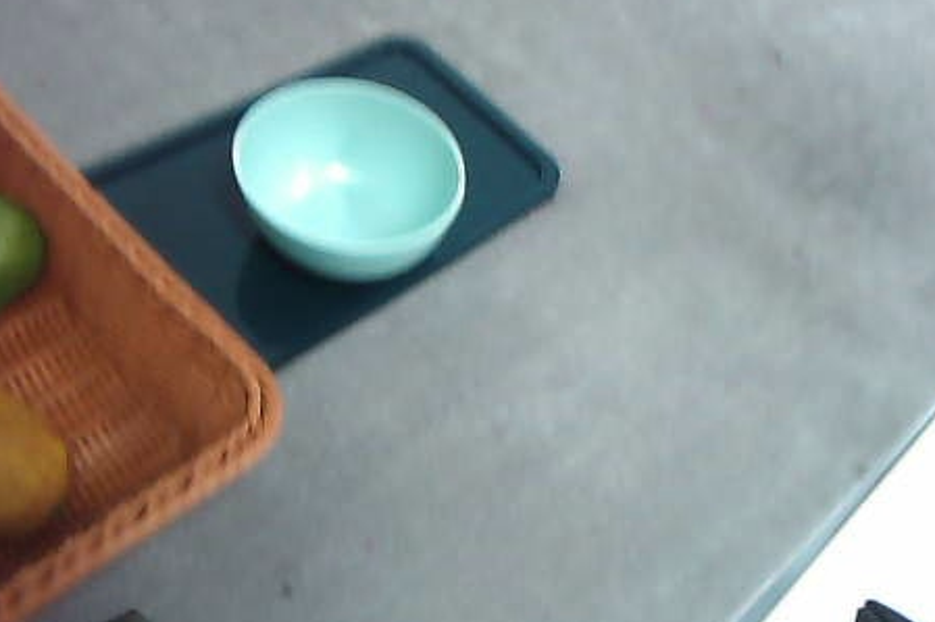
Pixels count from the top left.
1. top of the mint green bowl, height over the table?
0.054 m
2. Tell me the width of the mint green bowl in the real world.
0.118 m
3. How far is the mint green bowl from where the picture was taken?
0.555 m
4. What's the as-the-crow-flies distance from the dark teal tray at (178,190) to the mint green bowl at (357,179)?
0.100 m
